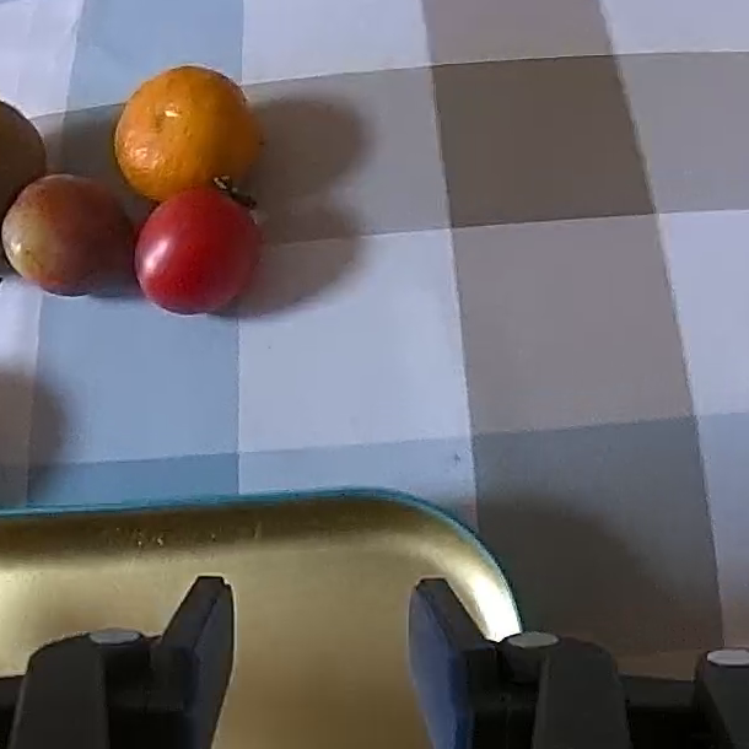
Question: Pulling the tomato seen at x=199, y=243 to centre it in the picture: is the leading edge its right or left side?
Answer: right

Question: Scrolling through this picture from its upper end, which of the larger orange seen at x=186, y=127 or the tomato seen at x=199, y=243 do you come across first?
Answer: the larger orange

